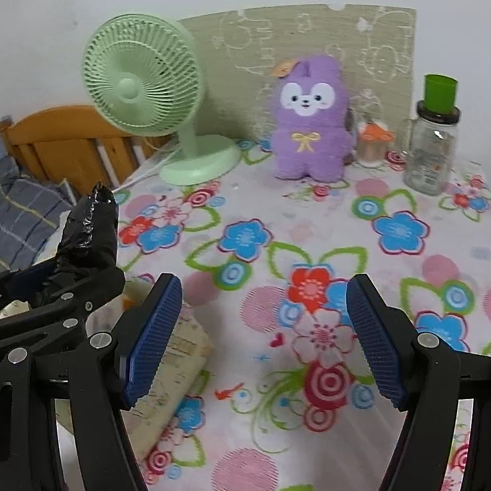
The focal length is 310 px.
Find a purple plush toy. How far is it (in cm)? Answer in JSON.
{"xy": [310, 120], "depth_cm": 47.8}
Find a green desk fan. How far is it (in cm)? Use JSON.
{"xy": [145, 90], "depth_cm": 40.5}
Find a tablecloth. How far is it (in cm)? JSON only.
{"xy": [315, 258], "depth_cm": 38.3}
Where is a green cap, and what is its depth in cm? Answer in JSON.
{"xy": [439, 94], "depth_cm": 36.1}
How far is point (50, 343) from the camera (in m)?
0.084
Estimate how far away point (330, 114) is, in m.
0.478
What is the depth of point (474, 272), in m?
0.319
